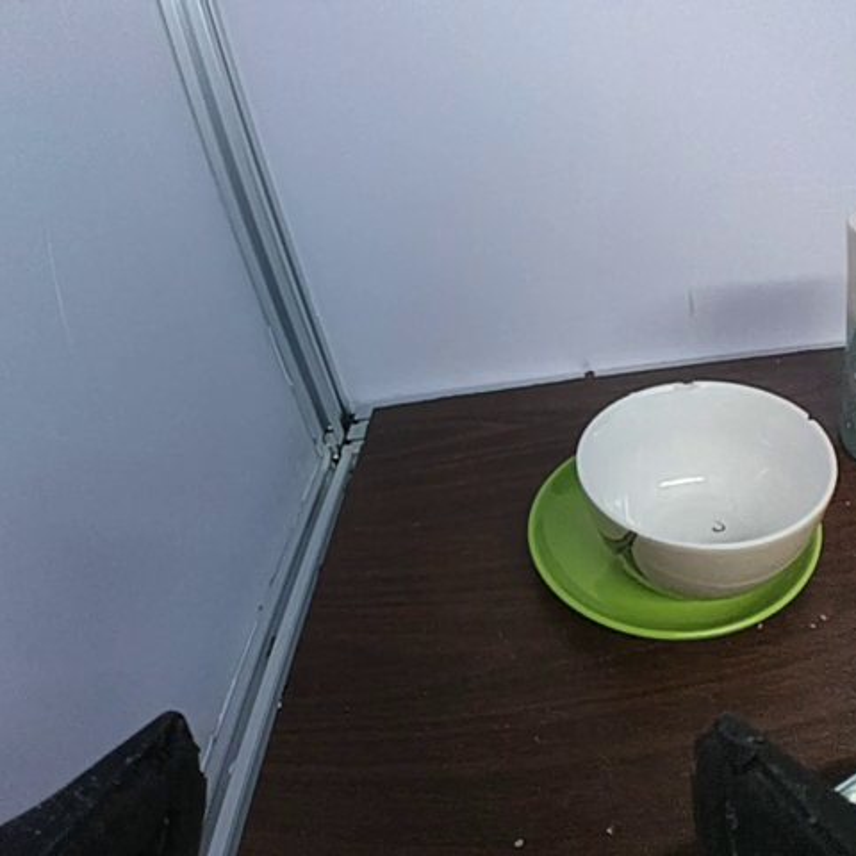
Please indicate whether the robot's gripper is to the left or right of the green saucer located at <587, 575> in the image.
left
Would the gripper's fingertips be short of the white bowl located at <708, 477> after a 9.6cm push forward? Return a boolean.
true
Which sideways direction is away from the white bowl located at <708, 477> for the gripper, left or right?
left
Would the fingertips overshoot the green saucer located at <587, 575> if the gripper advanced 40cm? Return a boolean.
true
